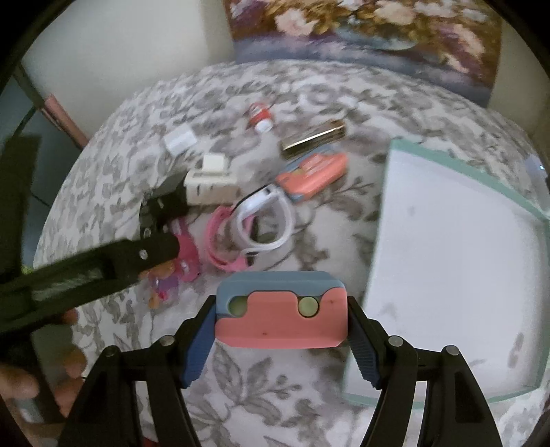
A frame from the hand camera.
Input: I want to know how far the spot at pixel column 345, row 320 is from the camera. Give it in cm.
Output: Approximately 9.4 cm.
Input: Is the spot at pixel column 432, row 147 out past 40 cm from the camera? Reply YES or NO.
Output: NO
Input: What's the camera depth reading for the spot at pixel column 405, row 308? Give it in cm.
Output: Estimated at 14.6 cm.
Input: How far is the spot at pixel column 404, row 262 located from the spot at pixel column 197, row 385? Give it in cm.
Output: It's about 21.6 cm.
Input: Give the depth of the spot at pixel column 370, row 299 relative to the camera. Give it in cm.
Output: Somewhere near 15.5 cm.
